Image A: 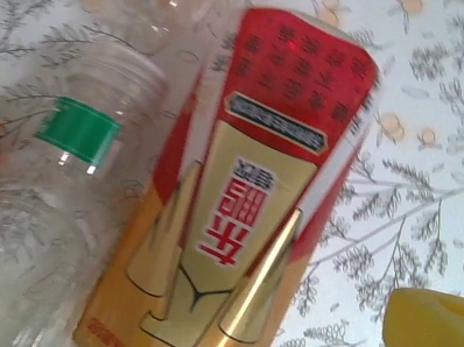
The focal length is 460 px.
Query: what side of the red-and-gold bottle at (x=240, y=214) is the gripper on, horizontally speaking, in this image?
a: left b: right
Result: a
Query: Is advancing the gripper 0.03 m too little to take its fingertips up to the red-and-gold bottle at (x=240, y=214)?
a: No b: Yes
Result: b
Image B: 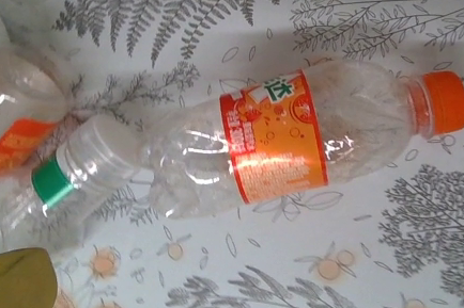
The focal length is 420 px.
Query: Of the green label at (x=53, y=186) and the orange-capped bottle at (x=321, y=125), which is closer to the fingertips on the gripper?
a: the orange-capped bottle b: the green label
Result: a
